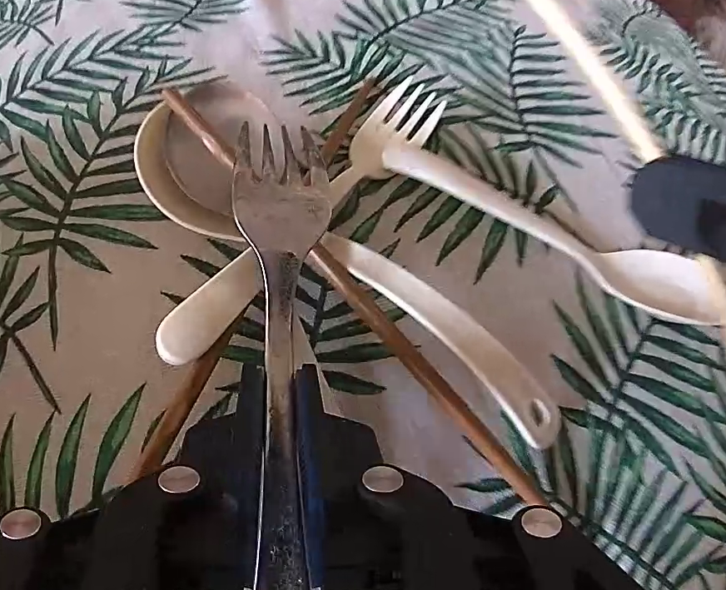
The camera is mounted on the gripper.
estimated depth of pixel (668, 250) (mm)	202
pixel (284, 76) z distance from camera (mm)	220
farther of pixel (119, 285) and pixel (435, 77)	pixel (435, 77)
